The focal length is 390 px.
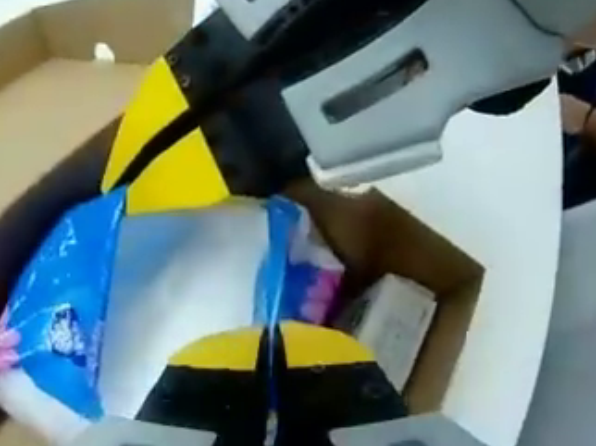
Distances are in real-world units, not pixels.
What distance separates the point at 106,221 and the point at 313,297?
6.9cm

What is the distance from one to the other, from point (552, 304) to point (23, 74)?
45.9 centimetres

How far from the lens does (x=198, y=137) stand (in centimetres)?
9.5

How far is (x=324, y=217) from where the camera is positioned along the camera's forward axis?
17.1cm

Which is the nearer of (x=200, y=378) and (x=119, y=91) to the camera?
(x=200, y=378)

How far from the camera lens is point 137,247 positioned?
0.372 feet

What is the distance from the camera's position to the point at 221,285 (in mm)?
117

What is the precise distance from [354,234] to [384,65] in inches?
3.82

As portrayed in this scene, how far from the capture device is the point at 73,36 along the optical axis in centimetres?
19.1

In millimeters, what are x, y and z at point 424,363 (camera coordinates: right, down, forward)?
(51, 58, 145)

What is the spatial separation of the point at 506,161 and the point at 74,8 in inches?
14.77

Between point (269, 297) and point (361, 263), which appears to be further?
point (361, 263)

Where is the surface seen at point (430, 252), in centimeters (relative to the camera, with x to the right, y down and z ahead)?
(5.4, 1.3, 15.4)

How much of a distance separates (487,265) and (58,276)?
0.27 meters

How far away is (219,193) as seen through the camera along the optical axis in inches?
3.69

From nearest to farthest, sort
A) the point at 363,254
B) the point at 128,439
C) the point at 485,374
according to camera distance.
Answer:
the point at 128,439, the point at 363,254, the point at 485,374

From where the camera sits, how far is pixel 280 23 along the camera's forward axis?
91 mm

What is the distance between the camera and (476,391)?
0.22 metres

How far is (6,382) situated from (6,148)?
96 millimetres

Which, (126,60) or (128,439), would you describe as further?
(126,60)

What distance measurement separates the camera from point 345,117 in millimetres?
89

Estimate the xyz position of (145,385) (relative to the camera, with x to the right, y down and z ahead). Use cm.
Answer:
(-4.5, 5.2, 10.7)

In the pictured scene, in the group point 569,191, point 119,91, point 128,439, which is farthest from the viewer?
point 569,191
